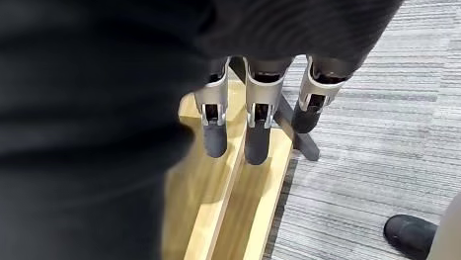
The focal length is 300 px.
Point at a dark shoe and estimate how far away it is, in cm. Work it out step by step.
Pixel: (411, 233)
Opposite edges: (402, 253), (414, 216)
Span in the image = sqrt((414 - 402)^2 + (253 - 216)^2) = 39 px
Real span ≈ 6.3 cm
Distance from the camera = focal length * real span / span in the image = 300 * 6.3 / 39 = 48.5 cm
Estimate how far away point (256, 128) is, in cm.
15.4
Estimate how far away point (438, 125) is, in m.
0.51
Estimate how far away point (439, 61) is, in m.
0.53
